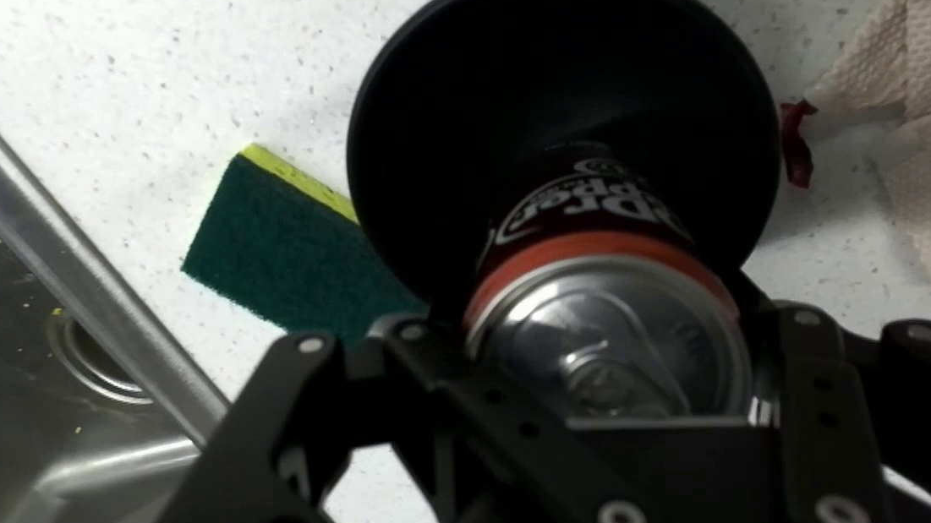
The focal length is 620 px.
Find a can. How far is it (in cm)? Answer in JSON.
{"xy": [599, 314], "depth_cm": 12.4}
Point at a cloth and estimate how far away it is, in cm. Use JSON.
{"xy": [919, 62], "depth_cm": 19.5}
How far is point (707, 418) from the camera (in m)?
0.10
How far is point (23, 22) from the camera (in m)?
0.24
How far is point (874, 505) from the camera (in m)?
0.07
